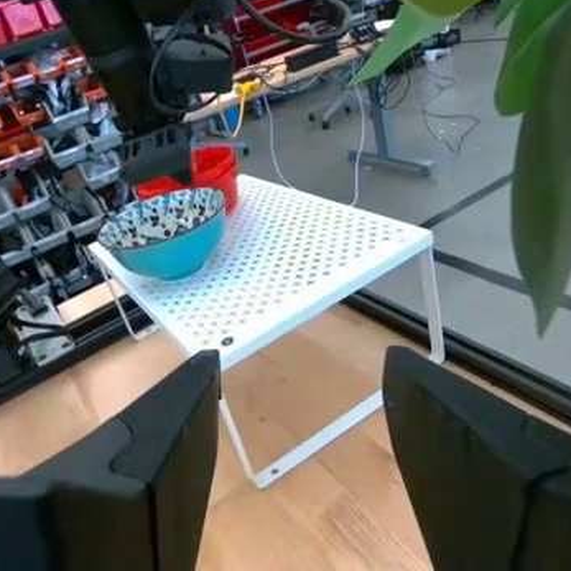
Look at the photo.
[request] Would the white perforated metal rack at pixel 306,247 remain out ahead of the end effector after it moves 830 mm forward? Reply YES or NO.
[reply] NO
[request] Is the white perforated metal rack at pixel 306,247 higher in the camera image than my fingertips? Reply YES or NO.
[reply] YES
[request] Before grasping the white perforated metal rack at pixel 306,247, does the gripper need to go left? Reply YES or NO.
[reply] NO
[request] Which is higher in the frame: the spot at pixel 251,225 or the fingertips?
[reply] the spot at pixel 251,225
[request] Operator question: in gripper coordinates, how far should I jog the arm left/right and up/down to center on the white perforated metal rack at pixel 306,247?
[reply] 42 mm to the right, 85 mm down
